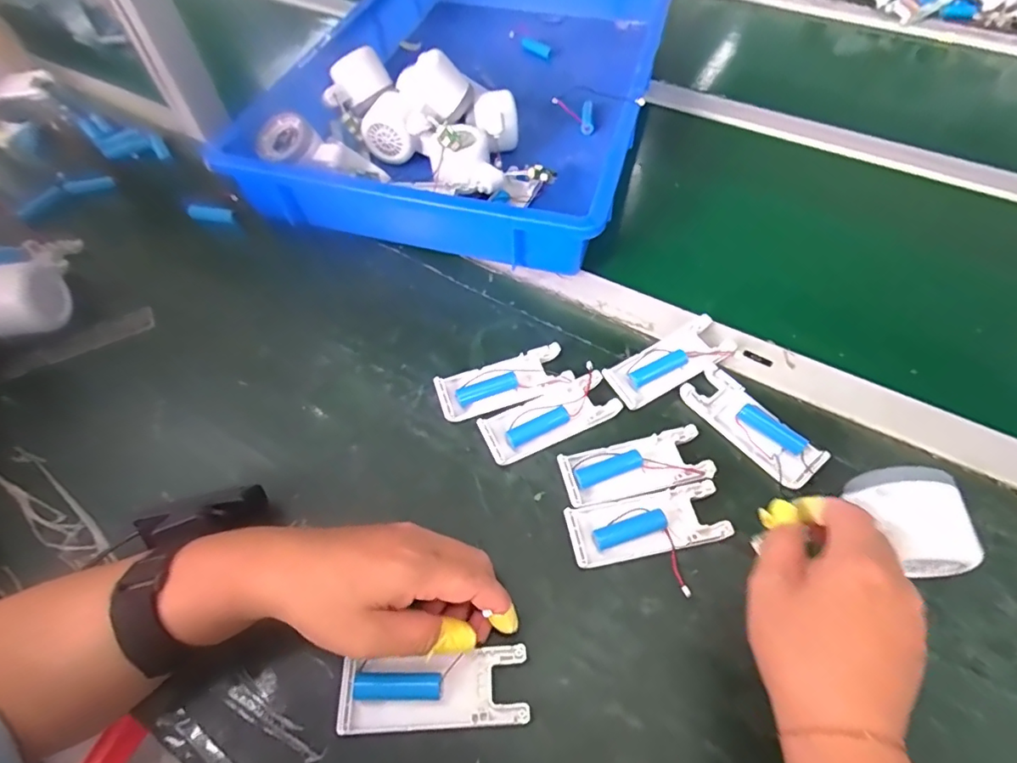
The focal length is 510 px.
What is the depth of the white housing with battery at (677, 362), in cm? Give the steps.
Edges: (624, 404), (733, 341)
Physical span ~ 10.2 cm
Span in pixels = sqrt((733 - 624)**2 + (404 - 341)**2) = 126 px
Depth = focal length * physical span / span in pixels = 510 * 10.2 / 126 = 41.3 cm
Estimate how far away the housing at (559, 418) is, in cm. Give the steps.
Edges: (490, 452), (617, 398)
Physical span ~ 10.5 cm
Span in pixels = sqrt((617 - 490)**2 + (452 - 398)**2) = 138 px
Depth = focal length * physical span / span in pixels = 510 * 10.5 / 138 = 38.8 cm
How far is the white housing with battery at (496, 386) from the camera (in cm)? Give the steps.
Edges: (434, 387), (561, 349)
Physical span ~ 10.7 cm
Span in pixels = sqrt((561 - 434)**2 + (387 - 349)**2) = 133 px
Depth = focal length * physical span / span in pixels = 510 * 10.7 / 133 = 41.0 cm
